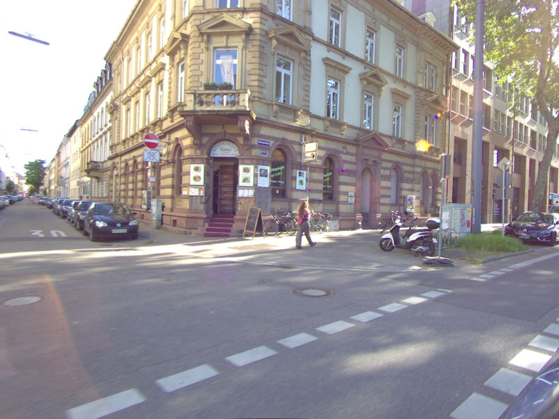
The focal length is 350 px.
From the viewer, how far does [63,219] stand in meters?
24.3

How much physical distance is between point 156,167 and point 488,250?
16.9m

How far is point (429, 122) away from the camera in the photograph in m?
25.2

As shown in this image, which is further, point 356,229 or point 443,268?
point 356,229

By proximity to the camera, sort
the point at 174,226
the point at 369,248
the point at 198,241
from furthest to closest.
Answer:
the point at 174,226 > the point at 198,241 > the point at 369,248

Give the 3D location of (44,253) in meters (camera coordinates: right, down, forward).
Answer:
(-6.31, 1.13, 9.12)

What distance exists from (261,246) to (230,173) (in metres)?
6.49

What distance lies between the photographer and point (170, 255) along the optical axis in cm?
965

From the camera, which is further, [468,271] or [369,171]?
[369,171]

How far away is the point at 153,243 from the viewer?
12.3 m

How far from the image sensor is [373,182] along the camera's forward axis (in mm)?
21078

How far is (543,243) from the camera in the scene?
1587cm

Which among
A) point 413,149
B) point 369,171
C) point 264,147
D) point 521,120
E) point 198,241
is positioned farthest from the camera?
point 521,120

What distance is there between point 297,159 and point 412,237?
696 centimetres

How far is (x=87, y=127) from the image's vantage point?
140 ft

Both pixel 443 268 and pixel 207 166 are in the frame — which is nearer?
pixel 443 268

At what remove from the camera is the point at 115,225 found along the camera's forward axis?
42.3 ft

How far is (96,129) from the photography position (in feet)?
120

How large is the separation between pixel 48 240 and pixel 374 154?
1670cm

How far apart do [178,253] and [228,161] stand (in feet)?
26.3

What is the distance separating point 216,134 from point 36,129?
24187 mm

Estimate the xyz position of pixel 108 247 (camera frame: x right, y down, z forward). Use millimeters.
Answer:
(-5531, 1165, 11038)

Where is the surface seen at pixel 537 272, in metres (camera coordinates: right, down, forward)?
(6.19, 1.46, 8.56)
